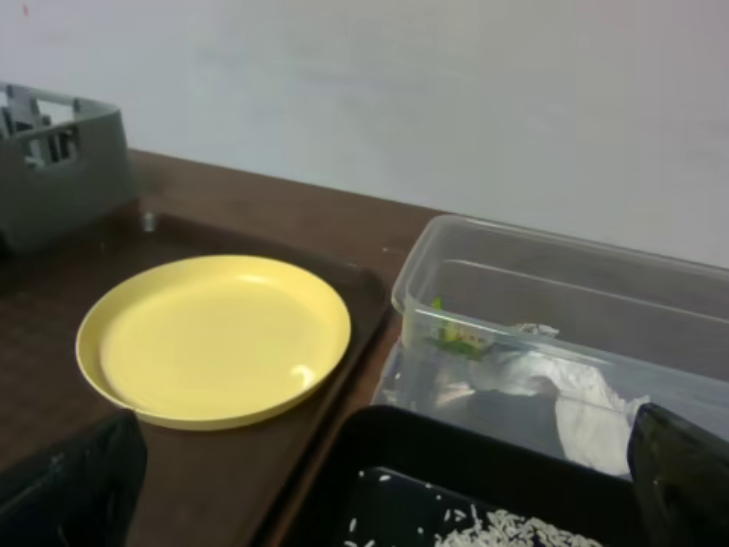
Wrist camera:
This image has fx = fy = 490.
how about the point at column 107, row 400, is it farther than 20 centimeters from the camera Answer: yes
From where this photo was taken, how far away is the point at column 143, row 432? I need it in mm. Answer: 296 millimeters
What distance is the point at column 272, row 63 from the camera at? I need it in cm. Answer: 59.4 centimeters
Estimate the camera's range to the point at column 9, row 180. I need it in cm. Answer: 43.1 centimeters
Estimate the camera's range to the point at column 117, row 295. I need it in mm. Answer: 375 millimeters
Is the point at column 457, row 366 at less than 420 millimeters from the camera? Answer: yes
